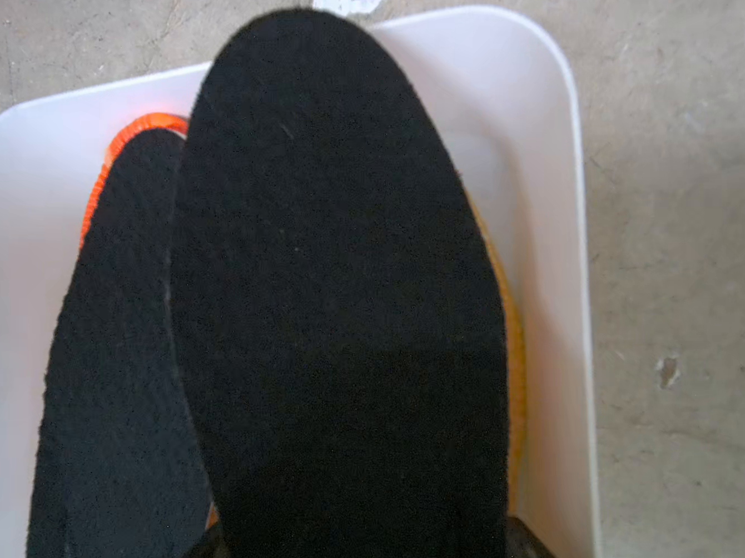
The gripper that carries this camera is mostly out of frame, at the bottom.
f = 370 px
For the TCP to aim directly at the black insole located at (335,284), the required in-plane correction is zero inches to the left and two inches up.
